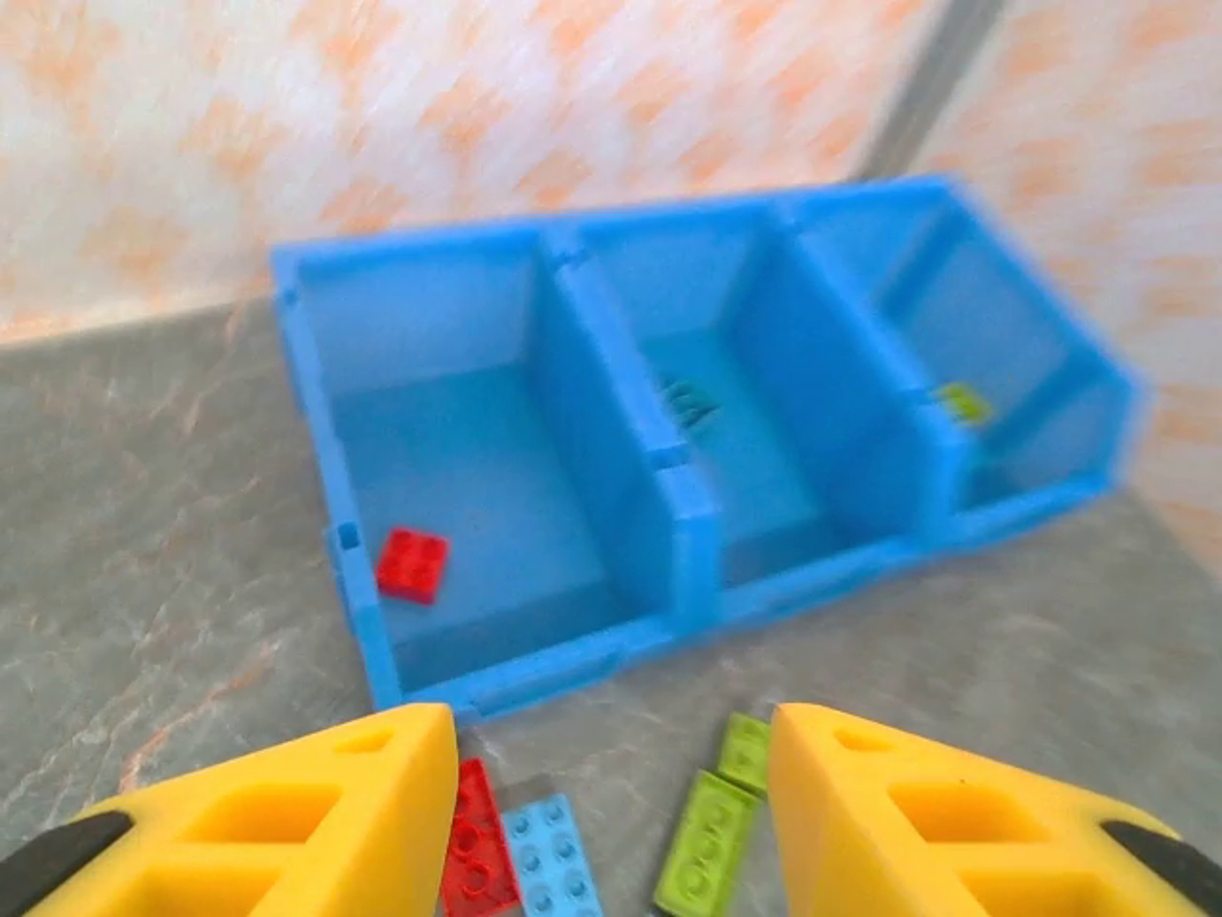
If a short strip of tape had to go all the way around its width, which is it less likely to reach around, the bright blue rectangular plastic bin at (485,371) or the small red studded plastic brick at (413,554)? the bright blue rectangular plastic bin
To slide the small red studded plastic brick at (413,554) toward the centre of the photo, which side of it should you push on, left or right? left
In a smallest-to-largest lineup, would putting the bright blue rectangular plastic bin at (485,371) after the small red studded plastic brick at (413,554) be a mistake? no
